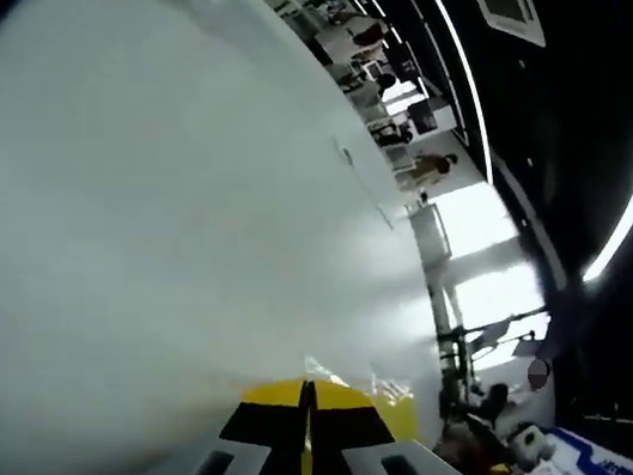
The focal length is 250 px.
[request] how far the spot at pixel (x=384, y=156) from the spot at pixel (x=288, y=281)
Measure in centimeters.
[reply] I get 320.1 cm.
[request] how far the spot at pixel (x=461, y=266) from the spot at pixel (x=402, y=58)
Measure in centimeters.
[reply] I get 384.4 cm.
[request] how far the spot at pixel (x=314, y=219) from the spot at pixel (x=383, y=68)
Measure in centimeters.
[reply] I get 338.4 cm.
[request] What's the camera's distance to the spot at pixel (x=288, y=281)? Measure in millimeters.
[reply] Roughly 191 mm.
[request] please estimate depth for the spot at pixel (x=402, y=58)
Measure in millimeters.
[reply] About 2440 mm.
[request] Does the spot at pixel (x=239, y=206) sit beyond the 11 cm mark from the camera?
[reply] yes
